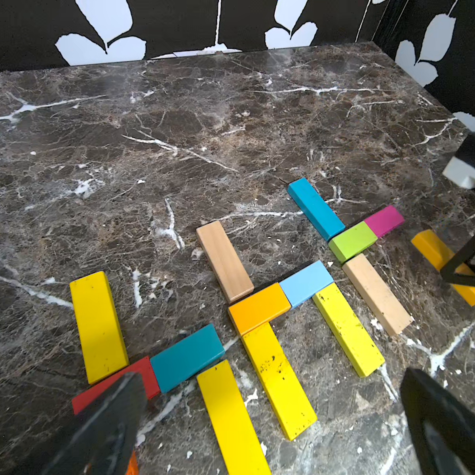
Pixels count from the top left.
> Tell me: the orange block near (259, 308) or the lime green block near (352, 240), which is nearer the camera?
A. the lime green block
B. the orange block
B. the orange block
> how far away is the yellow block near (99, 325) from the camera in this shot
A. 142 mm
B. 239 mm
B. 239 mm
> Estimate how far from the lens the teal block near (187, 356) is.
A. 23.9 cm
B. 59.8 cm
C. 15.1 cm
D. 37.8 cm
A. 23.9 cm
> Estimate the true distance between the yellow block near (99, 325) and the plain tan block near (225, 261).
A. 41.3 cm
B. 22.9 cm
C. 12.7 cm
C. 12.7 cm
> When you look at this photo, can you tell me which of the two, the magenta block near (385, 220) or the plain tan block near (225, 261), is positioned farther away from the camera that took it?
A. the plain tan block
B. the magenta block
B. the magenta block
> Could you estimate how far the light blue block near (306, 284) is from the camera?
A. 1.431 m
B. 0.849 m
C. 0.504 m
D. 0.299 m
D. 0.299 m
